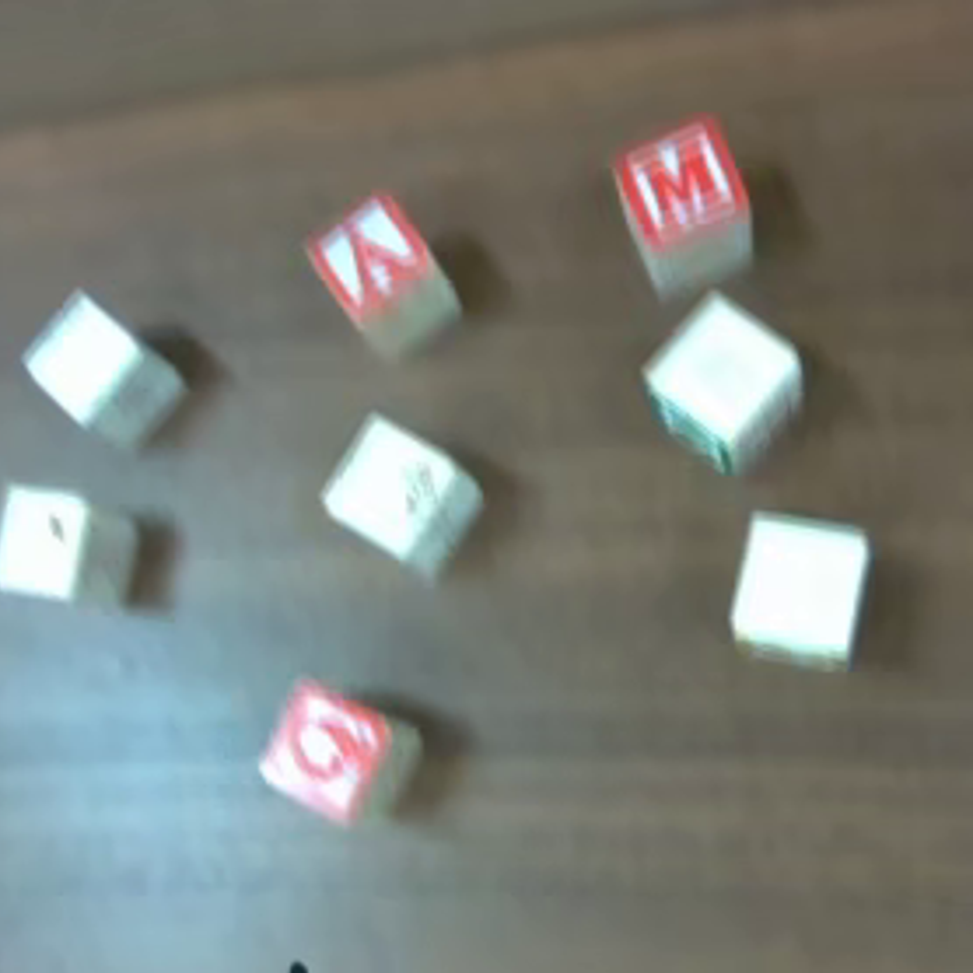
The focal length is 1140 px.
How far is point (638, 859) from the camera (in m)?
0.32
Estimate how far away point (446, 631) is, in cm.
34.3
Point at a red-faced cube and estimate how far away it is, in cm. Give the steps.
Pixel: (687, 204)
Edges: (659, 138), (715, 278)
Apparent size = √((715 − 659)² + (278 − 138)²) = 151 px
Real size ≈ 4.2 cm
Depth = focal length × real size ÷ apparent size = 1140 × 4.2 ÷ 151 = 31.7 cm
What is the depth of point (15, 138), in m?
0.41
